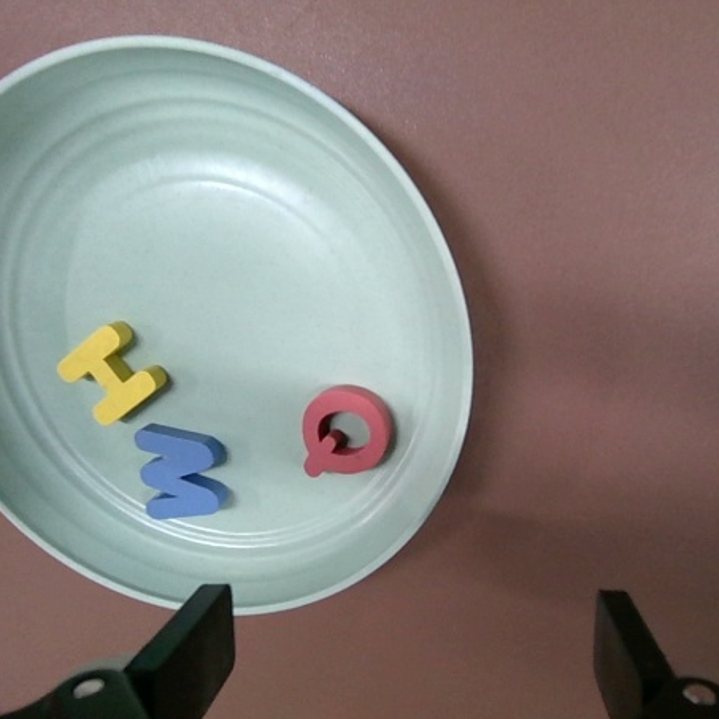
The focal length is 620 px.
**Question:** In the wrist image, what vertical offset does the small yellow H-shaped toy letter at 94,357 have from the end effector's pointing axis?
**Answer:** 2.7 inches up

**Question:** The pale mint-green round plate at 165,186 - up or down from the gripper's centerline in the wrist image?
**Answer:** Up

**Question:** Should the end effector go left or right so it's aligned with the pale mint-green round plate at 165,186?
**Answer:** Left

**Question:** To grab the small yellow H-shaped toy letter at 94,357, do I steer left or right?
**Answer:** Left

**Question:** Tell me how much farther the gripper must advance to line up with the small yellow H-shaped toy letter at 94,357.
**Answer:** 2.7 inches

**Question:** Along the line the hand is pointing, how far ahead of the fingertips does the pale mint-green round plate at 165,186 lie?
**Answer:** 2.4 inches

